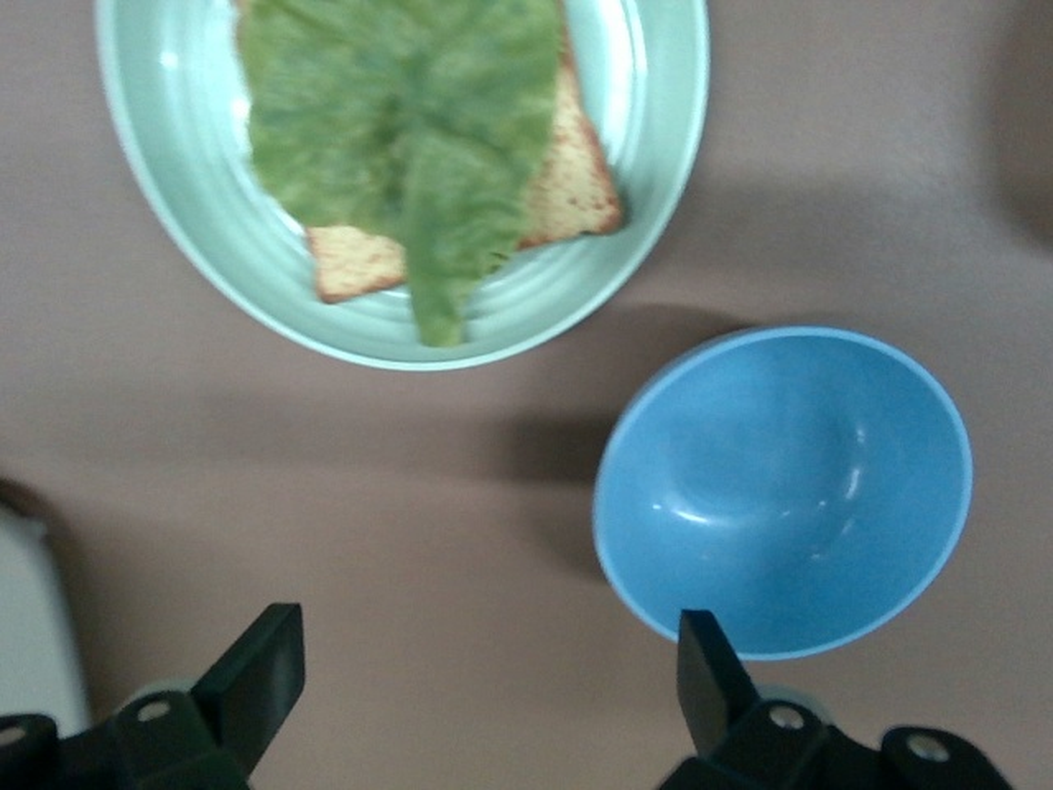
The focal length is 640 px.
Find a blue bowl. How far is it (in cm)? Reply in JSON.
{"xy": [783, 484], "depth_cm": 27.8}
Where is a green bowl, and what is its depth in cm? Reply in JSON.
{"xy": [176, 99], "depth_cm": 22.3}
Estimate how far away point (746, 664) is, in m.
0.322
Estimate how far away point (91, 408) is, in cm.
27.9
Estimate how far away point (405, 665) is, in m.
0.324
